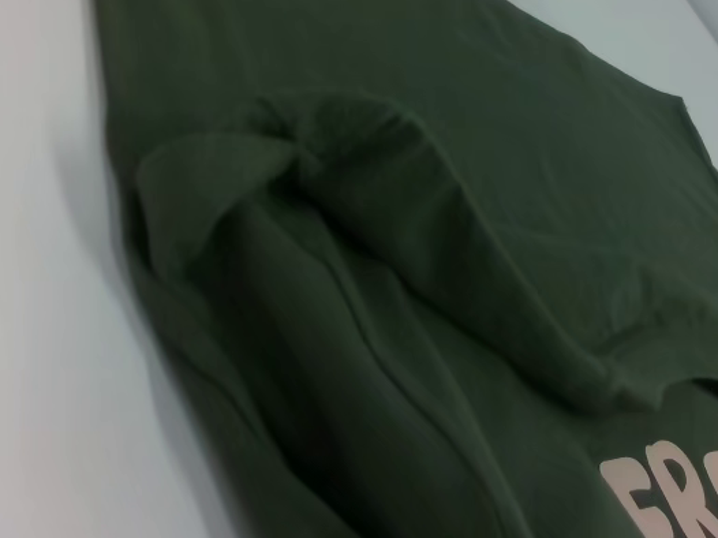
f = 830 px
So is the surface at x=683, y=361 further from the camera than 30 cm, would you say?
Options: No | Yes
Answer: Yes
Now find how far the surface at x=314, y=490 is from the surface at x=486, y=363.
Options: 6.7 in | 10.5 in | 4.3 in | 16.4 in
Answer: 4.3 in
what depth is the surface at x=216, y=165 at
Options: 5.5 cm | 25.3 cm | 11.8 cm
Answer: 25.3 cm
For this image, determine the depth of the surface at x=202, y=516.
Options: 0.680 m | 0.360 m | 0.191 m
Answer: 0.191 m
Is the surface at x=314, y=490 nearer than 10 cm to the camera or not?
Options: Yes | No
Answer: No
